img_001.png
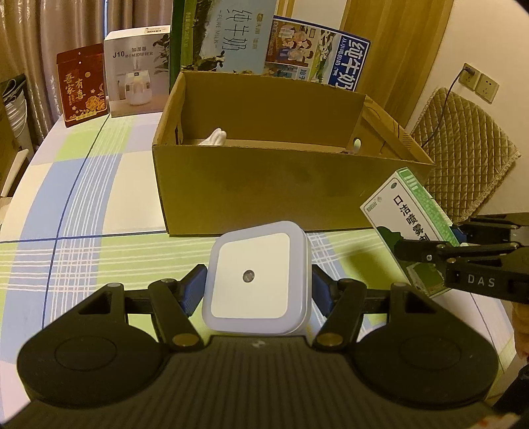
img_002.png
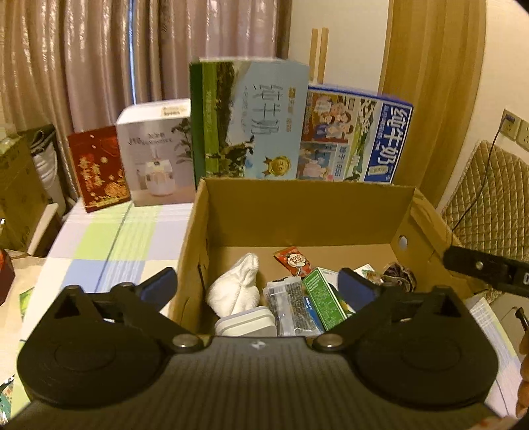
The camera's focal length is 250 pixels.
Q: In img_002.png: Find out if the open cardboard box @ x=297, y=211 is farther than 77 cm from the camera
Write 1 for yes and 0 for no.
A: 0
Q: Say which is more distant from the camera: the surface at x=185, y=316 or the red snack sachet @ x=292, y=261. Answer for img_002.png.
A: the red snack sachet @ x=292, y=261
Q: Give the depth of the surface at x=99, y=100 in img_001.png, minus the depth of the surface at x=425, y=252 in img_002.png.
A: 10.4 cm
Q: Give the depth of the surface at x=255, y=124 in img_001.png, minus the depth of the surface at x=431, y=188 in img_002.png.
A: -38.5 cm
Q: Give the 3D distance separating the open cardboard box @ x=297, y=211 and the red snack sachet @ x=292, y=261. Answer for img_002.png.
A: 7.5 cm
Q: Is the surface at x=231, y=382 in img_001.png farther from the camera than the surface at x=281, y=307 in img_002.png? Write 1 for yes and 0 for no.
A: 0
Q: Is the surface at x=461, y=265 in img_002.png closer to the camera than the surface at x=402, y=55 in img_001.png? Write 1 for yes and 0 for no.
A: 1
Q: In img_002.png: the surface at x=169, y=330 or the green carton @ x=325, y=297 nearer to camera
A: the surface at x=169, y=330
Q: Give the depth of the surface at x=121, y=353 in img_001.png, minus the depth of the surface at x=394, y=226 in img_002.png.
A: -34.1 cm
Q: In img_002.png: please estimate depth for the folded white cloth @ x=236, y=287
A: 27.3 cm
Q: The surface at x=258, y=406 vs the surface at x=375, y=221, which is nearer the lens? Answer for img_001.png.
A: the surface at x=258, y=406
